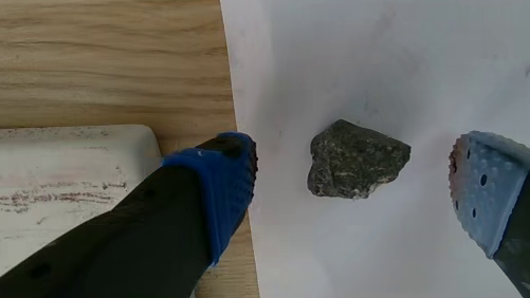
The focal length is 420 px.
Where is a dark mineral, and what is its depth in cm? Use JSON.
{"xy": [357, 159], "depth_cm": 10.7}
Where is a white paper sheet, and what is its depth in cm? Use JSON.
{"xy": [518, 44], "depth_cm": 11.0}
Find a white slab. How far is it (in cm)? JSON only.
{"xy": [43, 180], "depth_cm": 11.6}
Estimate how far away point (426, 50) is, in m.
0.111
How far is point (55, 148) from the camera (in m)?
0.112
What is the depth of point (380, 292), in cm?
14.6
